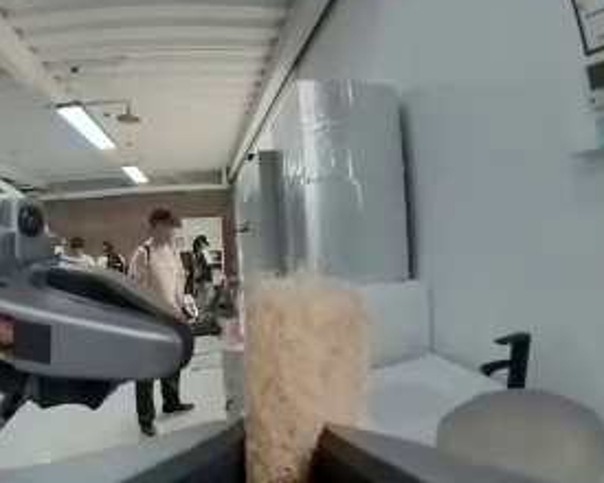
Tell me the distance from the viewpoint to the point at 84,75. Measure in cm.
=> About 234.3 cm.
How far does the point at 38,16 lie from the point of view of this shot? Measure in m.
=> About 1.507 m from the camera.
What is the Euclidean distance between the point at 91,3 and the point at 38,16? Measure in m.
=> Straight line: 0.376 m.
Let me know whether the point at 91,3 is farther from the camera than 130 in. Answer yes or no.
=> no
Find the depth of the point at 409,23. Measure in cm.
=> The point at 409,23 sits about 105.9 cm away.
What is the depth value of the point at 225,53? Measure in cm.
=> I'd estimate 242.8 cm.
